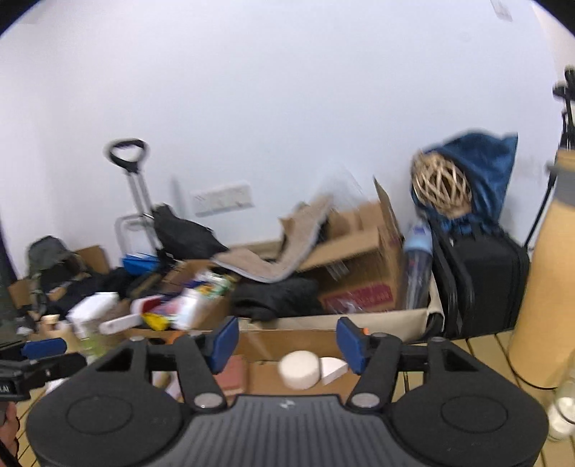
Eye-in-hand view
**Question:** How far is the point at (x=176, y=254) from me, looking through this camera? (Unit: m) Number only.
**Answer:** 0.844

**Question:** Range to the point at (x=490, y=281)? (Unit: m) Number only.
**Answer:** 0.480

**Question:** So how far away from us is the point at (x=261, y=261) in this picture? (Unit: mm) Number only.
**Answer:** 616

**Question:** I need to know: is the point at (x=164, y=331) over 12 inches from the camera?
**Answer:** Yes.

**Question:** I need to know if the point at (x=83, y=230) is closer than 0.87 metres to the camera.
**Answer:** No.

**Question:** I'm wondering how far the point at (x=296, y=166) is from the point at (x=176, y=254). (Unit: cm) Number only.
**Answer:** 50.3

